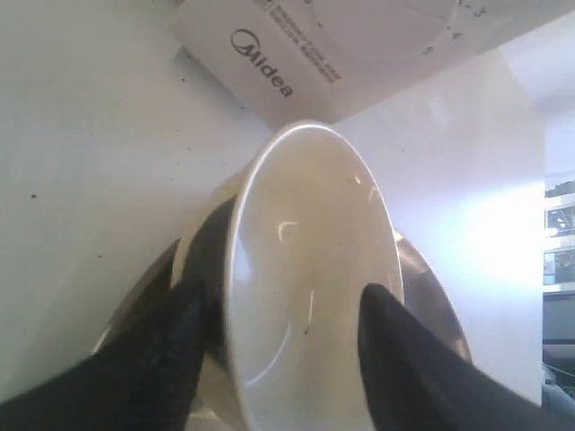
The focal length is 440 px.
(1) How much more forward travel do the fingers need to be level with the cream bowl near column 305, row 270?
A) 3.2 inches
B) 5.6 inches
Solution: A
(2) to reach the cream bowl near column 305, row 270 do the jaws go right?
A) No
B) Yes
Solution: B
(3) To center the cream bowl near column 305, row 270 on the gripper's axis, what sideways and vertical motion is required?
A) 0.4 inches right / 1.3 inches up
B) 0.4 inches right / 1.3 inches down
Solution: B
